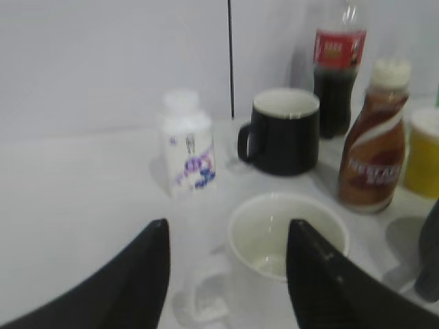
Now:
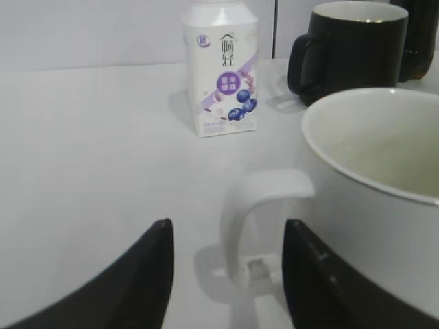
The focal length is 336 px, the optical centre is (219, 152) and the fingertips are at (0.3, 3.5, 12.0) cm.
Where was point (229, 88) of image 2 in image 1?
[193, 167]
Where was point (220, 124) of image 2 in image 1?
[189, 191]
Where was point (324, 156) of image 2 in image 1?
[235, 250]
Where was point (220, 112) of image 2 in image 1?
[188, 184]
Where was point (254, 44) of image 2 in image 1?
[209, 138]
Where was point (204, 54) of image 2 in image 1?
[174, 149]
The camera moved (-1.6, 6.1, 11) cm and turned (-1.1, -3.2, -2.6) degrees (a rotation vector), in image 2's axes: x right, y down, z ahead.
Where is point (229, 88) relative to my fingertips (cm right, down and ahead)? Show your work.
In image 1: (193, 167)
Lens distortion: small
Corrected for the turn = (193, 167) rotated by (1.1, 3.2, 2.6) degrees = (211, 160)
Parallax in y = 160 - 88 = 72 px
Pixels from centre = 160 - 152 = 8 px
Depth = (focal length * move down - pixels from centre * move ahead) / parallax = (336 * 6.1 - 8 * 11) / 72 = (2049.6 - 88) / 72 = 1961.6 / 72 = 27.2 cm
Right of the camera = (x - centre x) * depth / focal length = (229 - 219) * 27.2 / 336 = 0.8 cm
Down from the camera = (y - centre y) * depth / focal length = (88 - 152) * 27.2 / 336 = -5.2 cm
Offset = (right, down, depth) - fingertips = (0.8, -5.2, 27.2) - (0.3, 3.5, 12.0) = (0.5, -8.7, 15.2) cm
Would closing now pinch that exact spot? no
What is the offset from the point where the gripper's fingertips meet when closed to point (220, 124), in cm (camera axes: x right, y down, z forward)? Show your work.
In image 1: (189, 191)
Lens distortion: small
Corrected for the turn = (189, 191) rotated by (1.1, 3.2, 2.6) degrees = (206, 183)
Parallax in y = 183 - 124 = 59 px
Pixels from centre = 183 - 152 = 31 px
Depth = (focal length * move down - pixels from centre * move ahead) / parallax = (336 * 6.1 - 31 * 11) / 59 = (2049.6 - 341) / 59 = 1708.6 / 59 = 29.0 cm
Right of the camera = (x - centre x) * depth / focal length = (220 - 219) * 29.0 / 336 = 0.1 cm
Down from the camera = (y - centre y) * depth / focal length = (124 - 152) * 29.0 / 336 = -2.4 cm
Offset = (right, down, depth) - fingertips = (0.1, -2.4, 29.0) - (0.3, 3.5, 12.0) = (-0.2, -5.9, 17.0) cm
Would closing now pinch that exact spot? no
